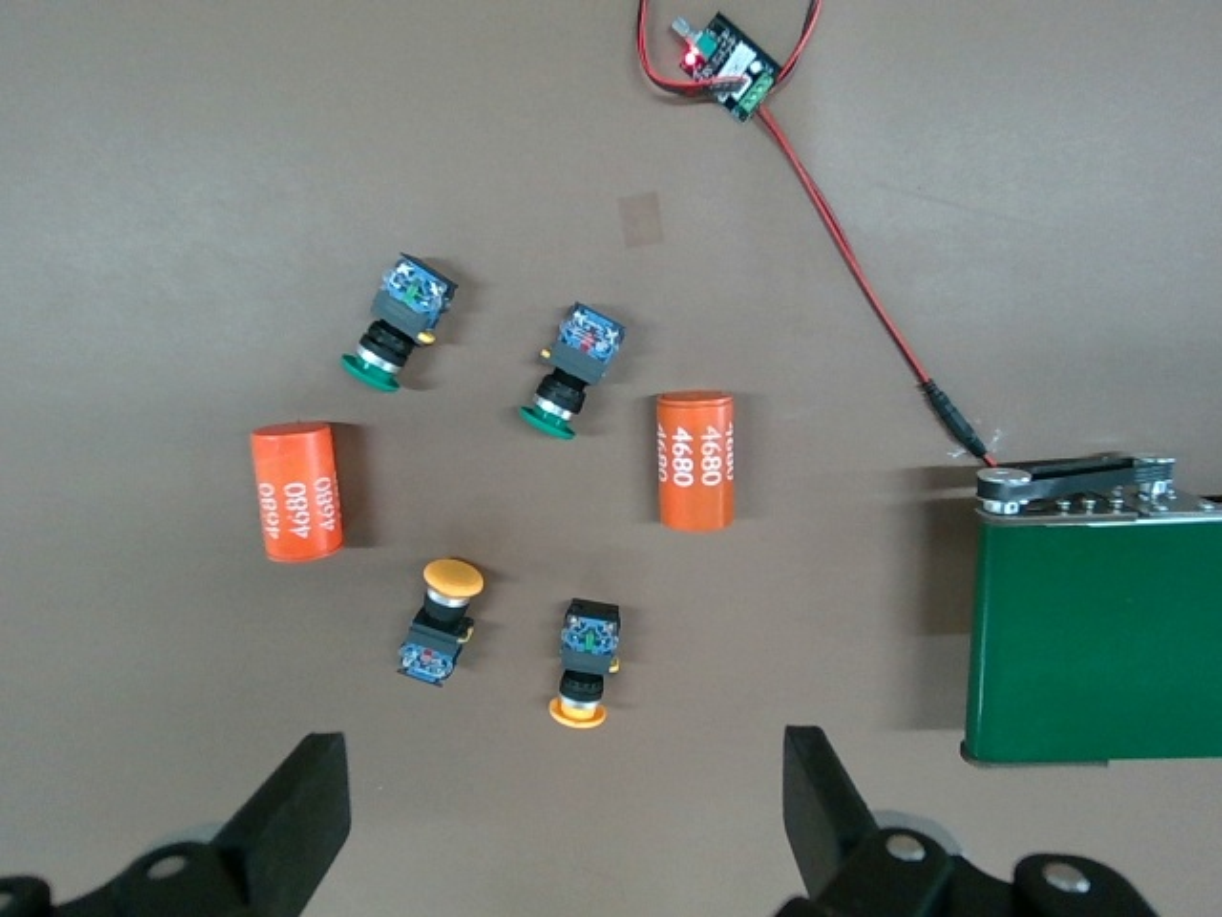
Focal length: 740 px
The camera defines the axes x right, y down, z forward. What's the position of the yellow-capped button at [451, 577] relative to it in inches? (-4.2, 2.8, 18.8)
Can you work out the 3D position of the orange cylinder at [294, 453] relative to the camera? Please use x right, y down, z forward and give the numbers in inches. (-7.7, -0.3, 17.5)
